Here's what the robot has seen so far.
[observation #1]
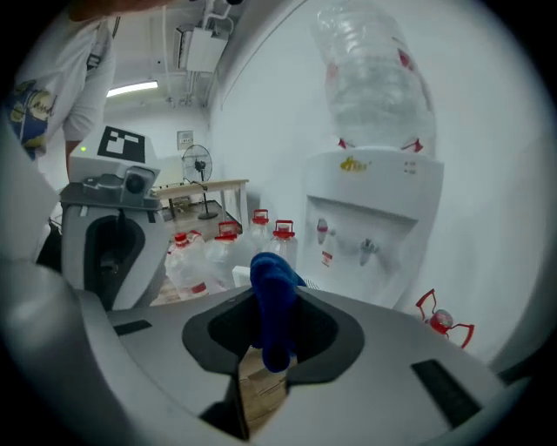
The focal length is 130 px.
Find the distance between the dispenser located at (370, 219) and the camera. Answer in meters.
0.226 m
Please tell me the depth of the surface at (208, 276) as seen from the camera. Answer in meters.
0.650 m
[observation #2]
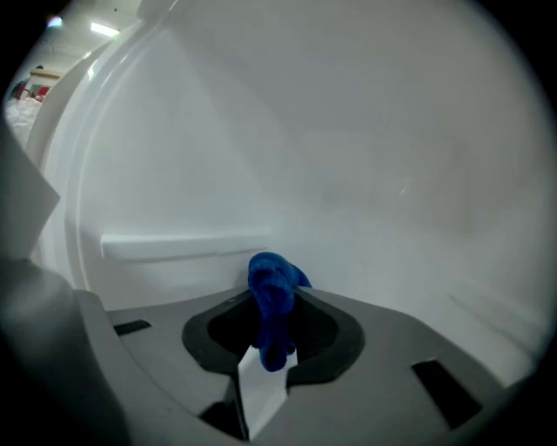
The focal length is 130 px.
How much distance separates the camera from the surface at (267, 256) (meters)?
0.107 m
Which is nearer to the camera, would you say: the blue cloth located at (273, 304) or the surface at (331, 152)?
the blue cloth located at (273, 304)
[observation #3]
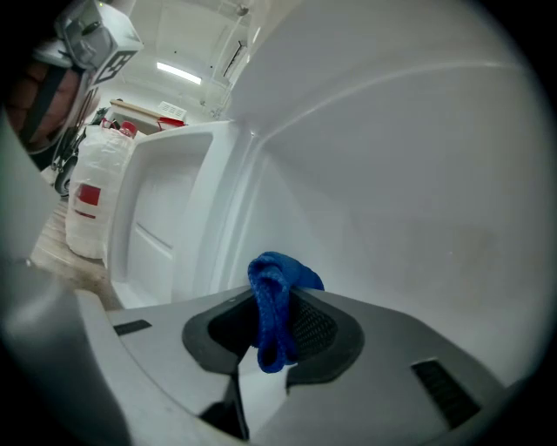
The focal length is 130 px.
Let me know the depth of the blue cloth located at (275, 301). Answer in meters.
0.092 m
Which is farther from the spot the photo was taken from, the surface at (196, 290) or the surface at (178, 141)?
the surface at (178, 141)
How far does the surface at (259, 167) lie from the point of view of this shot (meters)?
0.114 m
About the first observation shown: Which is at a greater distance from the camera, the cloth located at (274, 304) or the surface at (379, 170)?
the surface at (379, 170)
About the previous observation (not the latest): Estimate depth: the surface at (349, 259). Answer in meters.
0.115 m
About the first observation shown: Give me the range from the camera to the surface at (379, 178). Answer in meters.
0.188 m
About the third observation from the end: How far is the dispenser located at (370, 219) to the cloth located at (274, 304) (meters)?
0.237 m
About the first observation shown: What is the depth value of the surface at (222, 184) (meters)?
0.981 m
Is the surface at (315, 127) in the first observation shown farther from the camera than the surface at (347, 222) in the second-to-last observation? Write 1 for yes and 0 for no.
1
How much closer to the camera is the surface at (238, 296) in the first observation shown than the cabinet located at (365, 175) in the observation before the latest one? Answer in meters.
0.026 m
